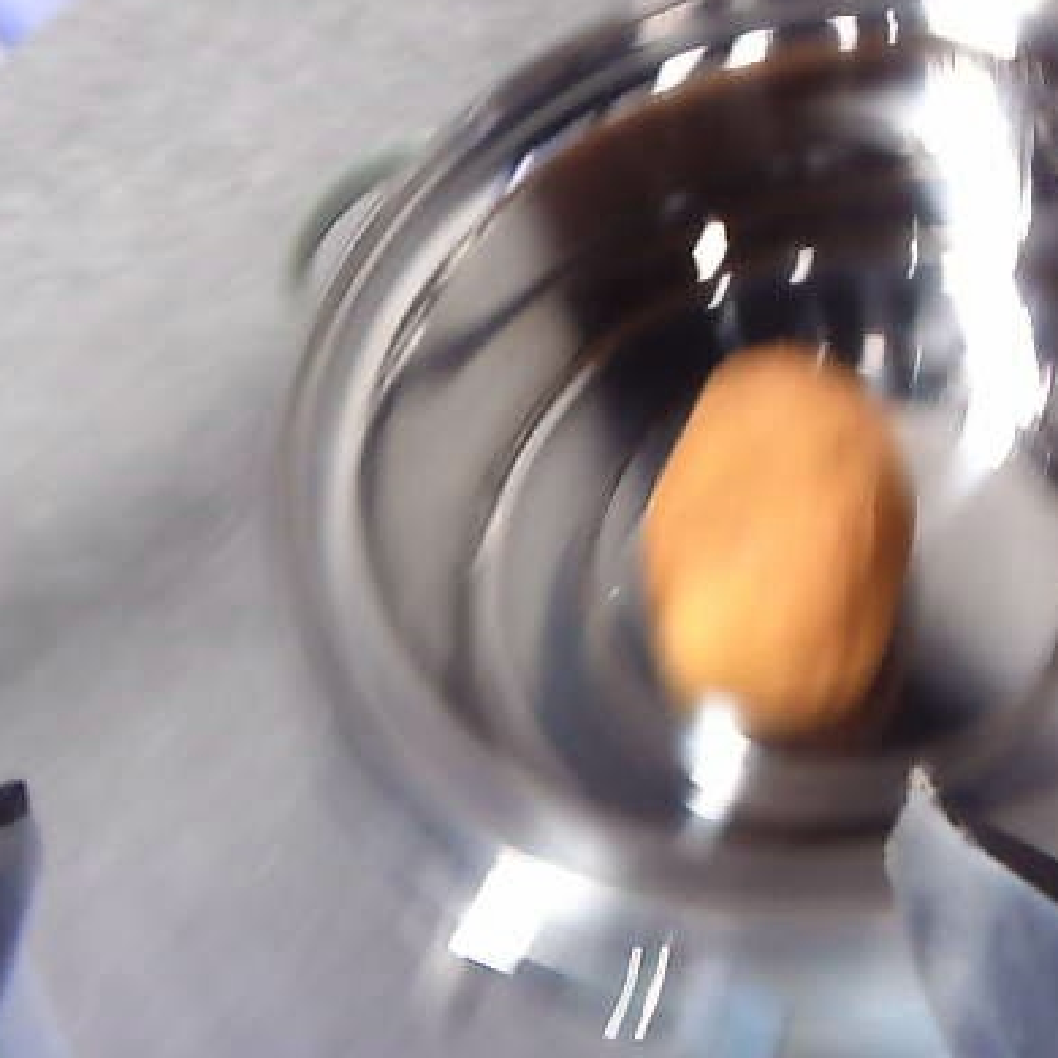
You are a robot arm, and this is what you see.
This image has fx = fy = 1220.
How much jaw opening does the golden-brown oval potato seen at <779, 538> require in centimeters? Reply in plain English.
For the golden-brown oval potato seen at <779, 538>, the width is 6.2 cm.
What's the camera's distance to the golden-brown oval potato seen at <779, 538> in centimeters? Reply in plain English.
The camera is separated from the golden-brown oval potato seen at <779, 538> by 27.4 cm.
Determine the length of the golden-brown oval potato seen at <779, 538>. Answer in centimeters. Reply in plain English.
At its longest, the golden-brown oval potato seen at <779, 538> measures roughly 8.7 cm.
